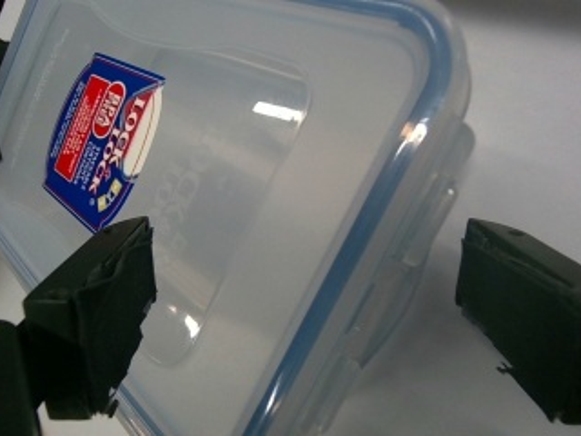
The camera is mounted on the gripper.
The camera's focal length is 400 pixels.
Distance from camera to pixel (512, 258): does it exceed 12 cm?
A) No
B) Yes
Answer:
A)
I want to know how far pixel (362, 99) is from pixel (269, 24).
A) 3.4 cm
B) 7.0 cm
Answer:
A)
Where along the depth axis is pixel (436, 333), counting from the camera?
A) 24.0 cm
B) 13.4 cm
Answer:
B)
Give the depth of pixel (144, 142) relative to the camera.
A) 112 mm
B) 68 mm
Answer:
A)
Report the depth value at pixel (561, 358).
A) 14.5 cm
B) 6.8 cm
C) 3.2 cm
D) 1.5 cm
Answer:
B)
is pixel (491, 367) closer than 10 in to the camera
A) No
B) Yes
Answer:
B)
